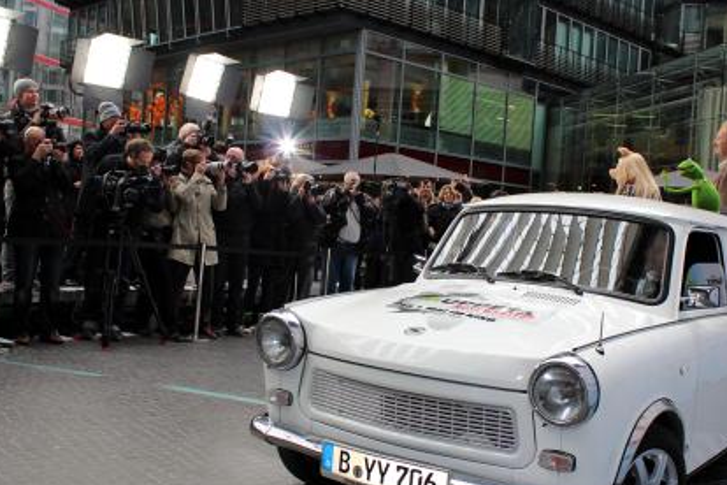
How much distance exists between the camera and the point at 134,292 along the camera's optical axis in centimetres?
1092

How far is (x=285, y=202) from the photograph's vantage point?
1163cm

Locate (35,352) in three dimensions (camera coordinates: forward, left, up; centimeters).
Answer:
(859, 333, -112)

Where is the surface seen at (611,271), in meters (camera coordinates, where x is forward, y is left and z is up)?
(4.89, -1.45, -0.17)

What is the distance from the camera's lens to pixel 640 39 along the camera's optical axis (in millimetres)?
42218

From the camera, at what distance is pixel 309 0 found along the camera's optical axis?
29.3m

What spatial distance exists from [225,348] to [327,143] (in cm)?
2053

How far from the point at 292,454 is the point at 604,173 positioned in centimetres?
3154

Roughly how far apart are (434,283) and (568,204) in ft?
3.24

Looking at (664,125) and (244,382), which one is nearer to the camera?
(244,382)

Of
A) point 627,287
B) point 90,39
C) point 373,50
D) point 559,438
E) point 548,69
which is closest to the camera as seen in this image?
point 559,438

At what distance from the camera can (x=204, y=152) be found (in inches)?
412

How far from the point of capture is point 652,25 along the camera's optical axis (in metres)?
43.1

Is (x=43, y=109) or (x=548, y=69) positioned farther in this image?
(x=548, y=69)

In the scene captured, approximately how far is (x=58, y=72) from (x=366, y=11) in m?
45.5

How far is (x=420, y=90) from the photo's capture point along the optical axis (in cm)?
3046

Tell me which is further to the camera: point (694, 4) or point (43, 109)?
point (694, 4)

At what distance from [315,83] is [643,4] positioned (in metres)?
21.0

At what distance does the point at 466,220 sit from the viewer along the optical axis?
5832 millimetres

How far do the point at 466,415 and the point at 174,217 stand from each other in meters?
6.95

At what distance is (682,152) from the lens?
96.9 feet

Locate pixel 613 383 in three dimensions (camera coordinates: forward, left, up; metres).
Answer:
(3.72, -1.12, -0.63)

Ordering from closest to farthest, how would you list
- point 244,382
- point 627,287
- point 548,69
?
point 627,287, point 244,382, point 548,69
